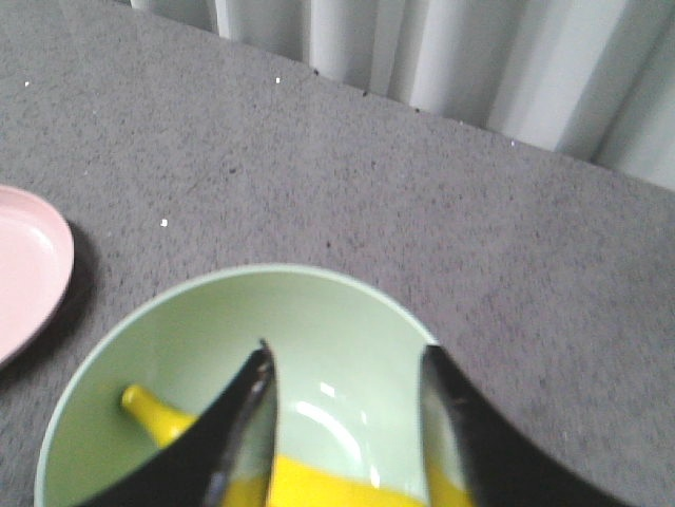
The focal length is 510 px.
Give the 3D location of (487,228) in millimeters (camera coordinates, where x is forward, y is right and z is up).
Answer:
(458, 129, 12)

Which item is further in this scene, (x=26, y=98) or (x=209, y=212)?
(x=26, y=98)

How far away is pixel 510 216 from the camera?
0.470 m

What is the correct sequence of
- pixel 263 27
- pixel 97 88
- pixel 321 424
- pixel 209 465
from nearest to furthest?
pixel 209 465 → pixel 321 424 → pixel 97 88 → pixel 263 27

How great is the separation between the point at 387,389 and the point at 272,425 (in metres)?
0.202

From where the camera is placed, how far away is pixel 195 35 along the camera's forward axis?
25.56 inches

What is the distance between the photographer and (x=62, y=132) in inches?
20.13

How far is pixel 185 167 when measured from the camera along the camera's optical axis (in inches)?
19.14

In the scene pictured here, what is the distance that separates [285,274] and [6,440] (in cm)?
20.0

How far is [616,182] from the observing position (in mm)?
509

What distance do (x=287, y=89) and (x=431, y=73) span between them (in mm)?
161

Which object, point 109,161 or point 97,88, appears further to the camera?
point 97,88

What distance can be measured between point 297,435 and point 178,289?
118 millimetres

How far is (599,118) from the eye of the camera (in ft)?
1.681

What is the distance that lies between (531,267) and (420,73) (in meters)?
0.251

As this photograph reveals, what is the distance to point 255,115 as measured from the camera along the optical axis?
0.547m

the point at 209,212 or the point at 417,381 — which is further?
the point at 209,212

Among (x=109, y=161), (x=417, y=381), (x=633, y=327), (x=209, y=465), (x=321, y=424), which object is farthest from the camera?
(x=109, y=161)

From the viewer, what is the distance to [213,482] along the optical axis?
0.073 meters

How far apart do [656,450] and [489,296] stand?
0.146 metres

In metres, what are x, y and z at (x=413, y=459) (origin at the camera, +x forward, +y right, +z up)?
(0.281, 0.039, -0.117)

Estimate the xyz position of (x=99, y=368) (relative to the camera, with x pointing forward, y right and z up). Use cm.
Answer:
(26.1, -12.1, -6.3)

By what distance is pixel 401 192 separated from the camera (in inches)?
18.98
